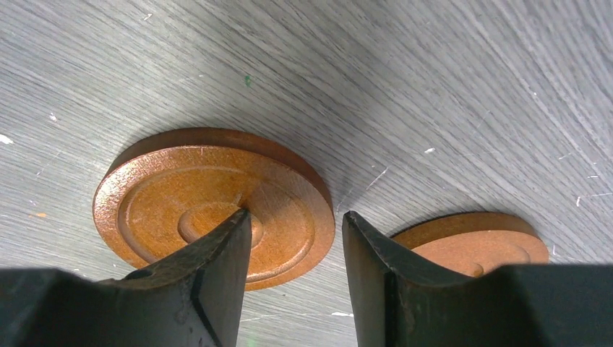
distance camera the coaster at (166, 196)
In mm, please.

Looks like 133mm.

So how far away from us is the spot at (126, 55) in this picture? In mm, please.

Close to 98mm.

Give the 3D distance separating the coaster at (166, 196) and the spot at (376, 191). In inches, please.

About 3.7in.

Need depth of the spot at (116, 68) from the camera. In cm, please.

Roughly 10.1cm from the viewpoint.

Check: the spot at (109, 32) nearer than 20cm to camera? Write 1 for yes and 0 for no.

1

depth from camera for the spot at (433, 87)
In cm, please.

Approximately 11.0cm.

